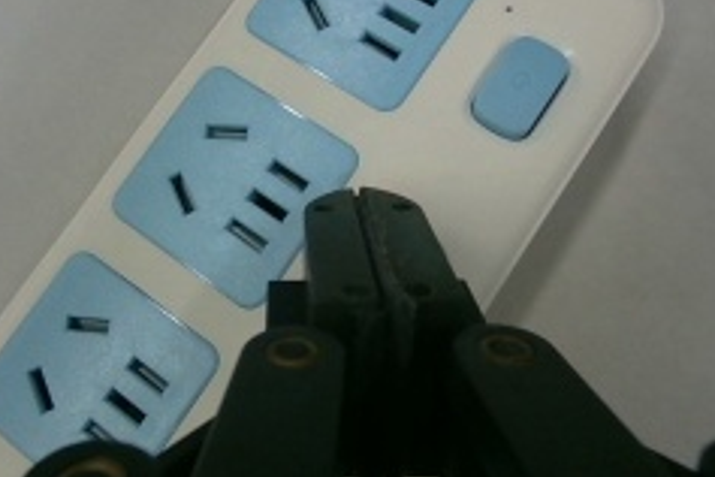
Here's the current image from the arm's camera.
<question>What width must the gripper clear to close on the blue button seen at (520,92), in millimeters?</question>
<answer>12mm</answer>
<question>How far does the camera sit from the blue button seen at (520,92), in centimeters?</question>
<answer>11.4cm</answer>
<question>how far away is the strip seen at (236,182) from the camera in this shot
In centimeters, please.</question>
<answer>11.8cm</answer>
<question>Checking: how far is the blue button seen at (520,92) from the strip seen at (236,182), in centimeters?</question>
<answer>5.2cm</answer>
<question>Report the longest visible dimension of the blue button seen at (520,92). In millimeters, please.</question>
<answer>19mm</answer>
